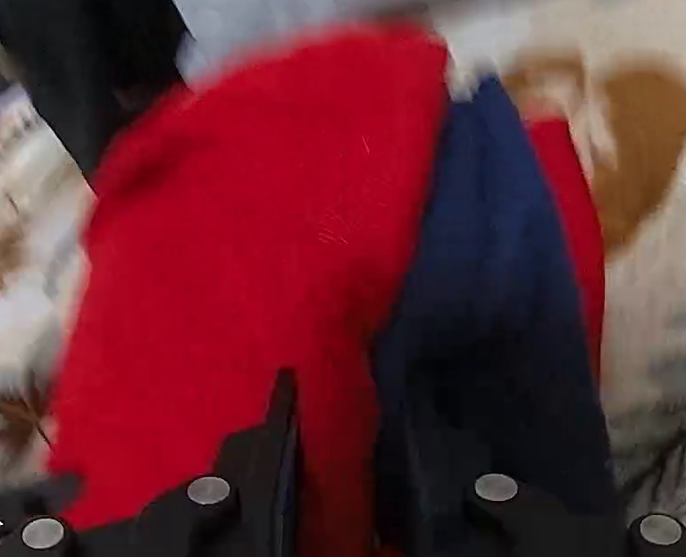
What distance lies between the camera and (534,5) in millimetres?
242

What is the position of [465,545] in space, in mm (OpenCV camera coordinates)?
(18, 39, 72)

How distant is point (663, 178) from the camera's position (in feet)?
0.521

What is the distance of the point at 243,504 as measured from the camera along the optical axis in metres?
0.080

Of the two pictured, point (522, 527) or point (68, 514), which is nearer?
point (522, 527)

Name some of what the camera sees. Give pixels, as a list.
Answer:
- red garment [261, 236]

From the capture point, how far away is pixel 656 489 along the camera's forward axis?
115 millimetres

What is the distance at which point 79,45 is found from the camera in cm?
32.6

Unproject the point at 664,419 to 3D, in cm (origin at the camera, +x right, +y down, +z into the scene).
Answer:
(8.4, 3.9, 12.3)

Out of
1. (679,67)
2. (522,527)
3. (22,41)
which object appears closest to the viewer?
(522,527)

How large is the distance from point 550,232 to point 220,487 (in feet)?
0.326

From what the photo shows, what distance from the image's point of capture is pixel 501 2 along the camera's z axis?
254 millimetres

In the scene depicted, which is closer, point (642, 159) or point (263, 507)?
point (263, 507)

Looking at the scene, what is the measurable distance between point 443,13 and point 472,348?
21.7 cm

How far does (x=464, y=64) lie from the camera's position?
0.246m

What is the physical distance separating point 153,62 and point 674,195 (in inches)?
14.18

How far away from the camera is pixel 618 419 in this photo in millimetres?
131

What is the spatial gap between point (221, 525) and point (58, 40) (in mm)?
377
